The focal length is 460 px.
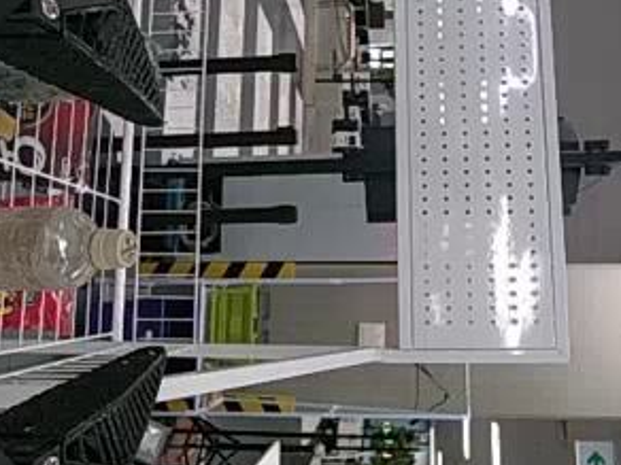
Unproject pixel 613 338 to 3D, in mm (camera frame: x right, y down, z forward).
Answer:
(1350, 474, 1948)

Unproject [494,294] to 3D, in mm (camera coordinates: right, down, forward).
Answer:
(211, 71, 515)

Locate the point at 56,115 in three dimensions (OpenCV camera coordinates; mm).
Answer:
(-317, -147, 601)

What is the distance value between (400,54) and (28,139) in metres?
0.471

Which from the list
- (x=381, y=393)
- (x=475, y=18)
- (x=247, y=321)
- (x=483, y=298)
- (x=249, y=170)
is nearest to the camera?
(x=483, y=298)

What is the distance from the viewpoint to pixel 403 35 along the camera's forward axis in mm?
566

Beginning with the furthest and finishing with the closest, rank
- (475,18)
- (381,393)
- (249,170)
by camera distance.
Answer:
1. (381,393)
2. (249,170)
3. (475,18)

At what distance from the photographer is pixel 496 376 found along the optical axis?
2019mm

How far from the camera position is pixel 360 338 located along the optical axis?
6.963ft

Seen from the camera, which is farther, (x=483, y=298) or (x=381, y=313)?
(x=381, y=313)

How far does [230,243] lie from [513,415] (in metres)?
1.556

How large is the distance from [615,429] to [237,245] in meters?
2.488

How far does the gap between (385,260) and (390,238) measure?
10.7 centimetres

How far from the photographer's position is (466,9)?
0.558m

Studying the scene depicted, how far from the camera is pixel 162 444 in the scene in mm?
2219

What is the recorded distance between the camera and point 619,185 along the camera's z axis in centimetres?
256.4

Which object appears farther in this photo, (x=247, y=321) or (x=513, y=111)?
(x=247, y=321)

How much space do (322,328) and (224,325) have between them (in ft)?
1.580

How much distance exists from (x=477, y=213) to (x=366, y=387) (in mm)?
1733

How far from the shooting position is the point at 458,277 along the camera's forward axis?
0.522 metres

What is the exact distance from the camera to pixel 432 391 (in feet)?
6.631

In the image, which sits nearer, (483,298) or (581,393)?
(483,298)

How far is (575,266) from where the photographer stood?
2.017 m
